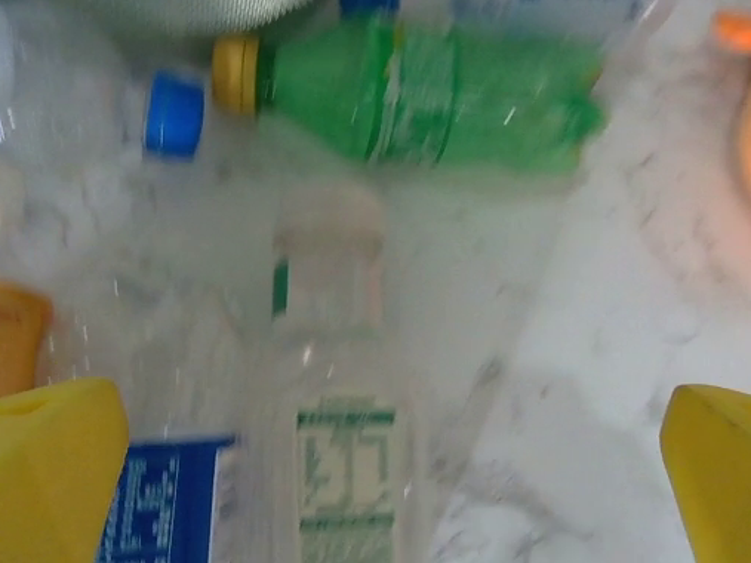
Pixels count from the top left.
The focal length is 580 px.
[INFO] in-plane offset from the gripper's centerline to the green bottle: 1.5cm right, 1.0cm up
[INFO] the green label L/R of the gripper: Left
